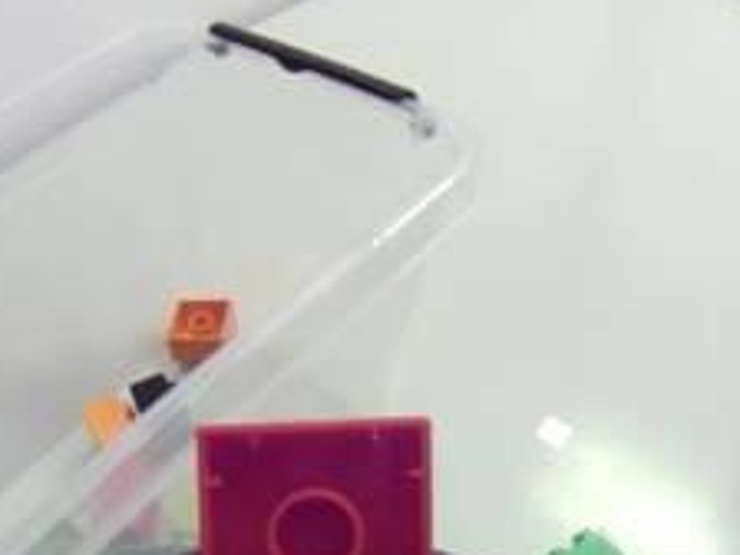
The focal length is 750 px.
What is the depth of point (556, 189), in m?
0.500
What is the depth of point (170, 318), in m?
0.416
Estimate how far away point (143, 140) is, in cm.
34.6
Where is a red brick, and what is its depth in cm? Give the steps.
Position in the image: (318, 533)
Edges: (201, 538), (432, 534)
Apparent size = √((432 − 201)² + (538 − 534)²) = 231 px
True size ≈ 3.2 cm
Distance = focal length × true size / apparent size = 750 × 3.2 / 231 = 10.4 cm
